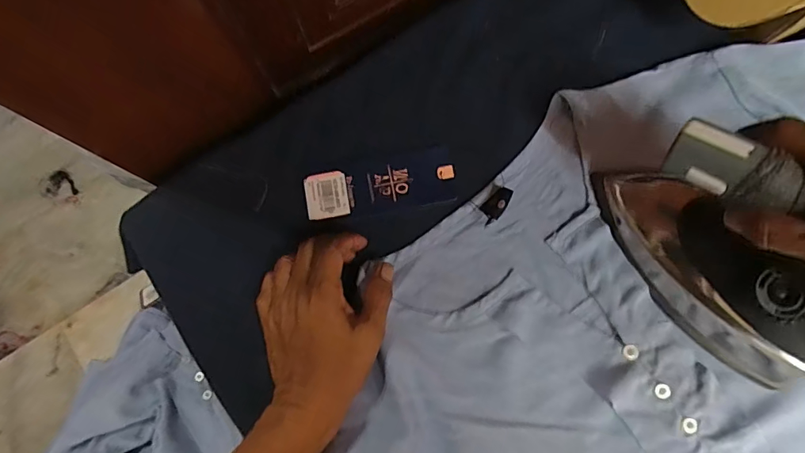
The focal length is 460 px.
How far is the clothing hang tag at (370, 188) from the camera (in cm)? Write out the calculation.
Endpoints: (305, 199), (455, 172)
True span ≈ 12.0 cm
Span in pixels = √((455 − 305)² + (199 − 172)²) = 152 px
Distance = focal length × true span / span in pixels = 460 × 12.0 / 152 = 36.3 cm
